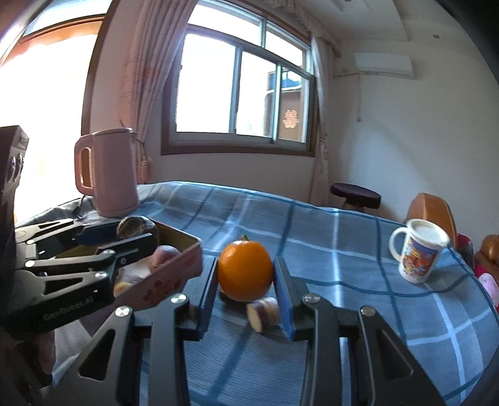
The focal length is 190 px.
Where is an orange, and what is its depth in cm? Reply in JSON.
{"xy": [245, 262], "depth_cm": 10.6}
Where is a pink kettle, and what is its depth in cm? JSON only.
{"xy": [104, 161], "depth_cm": 37.9}
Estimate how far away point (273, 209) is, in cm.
42.3
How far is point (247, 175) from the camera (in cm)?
168.4
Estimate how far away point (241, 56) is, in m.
1.261
